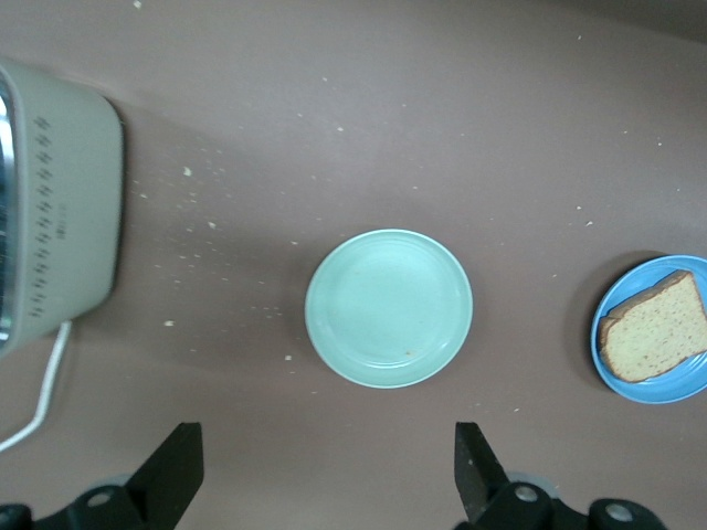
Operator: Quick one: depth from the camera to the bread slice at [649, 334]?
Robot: 53.5cm
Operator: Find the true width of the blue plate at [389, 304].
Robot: 20.2cm
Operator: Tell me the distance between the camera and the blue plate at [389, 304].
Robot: 52.8cm
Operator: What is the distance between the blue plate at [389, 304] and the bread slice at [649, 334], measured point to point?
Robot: 33.1cm
